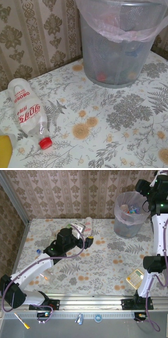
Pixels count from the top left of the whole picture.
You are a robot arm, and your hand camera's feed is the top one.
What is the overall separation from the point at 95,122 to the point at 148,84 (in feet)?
0.82

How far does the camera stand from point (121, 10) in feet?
1.10

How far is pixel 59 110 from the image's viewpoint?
0.47 m

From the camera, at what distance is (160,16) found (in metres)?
0.35

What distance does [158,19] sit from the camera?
360mm

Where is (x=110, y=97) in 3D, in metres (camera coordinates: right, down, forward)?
(0.084, 0.042, 0.508)

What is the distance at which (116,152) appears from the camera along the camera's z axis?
0.38m

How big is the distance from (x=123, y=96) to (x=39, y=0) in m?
0.38

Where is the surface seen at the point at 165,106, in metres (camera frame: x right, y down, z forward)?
(0.249, 0.071, 0.480)

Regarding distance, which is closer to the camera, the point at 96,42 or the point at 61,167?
the point at 61,167

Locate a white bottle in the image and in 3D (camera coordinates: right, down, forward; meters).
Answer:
(28, 114), at (-0.144, 0.079, 0.413)

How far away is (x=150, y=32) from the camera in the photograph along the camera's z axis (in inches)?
14.94

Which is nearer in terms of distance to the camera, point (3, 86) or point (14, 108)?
point (14, 108)

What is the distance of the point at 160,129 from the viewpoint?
42.5 cm

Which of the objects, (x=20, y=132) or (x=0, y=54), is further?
(x=0, y=54)

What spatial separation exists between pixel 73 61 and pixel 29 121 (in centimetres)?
34.7

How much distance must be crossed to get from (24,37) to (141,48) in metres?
0.35

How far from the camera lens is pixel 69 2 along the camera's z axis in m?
0.51
